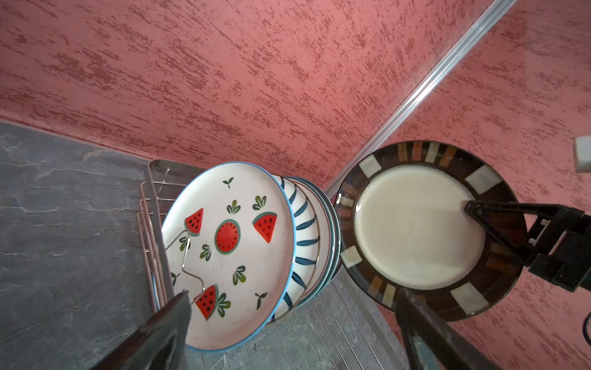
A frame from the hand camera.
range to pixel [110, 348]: 218 millimetres
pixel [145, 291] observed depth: 272 millimetres
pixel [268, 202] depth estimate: 261 millimetres
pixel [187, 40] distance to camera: 352 millimetres
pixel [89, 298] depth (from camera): 233 millimetres
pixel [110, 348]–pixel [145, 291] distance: 62 millimetres
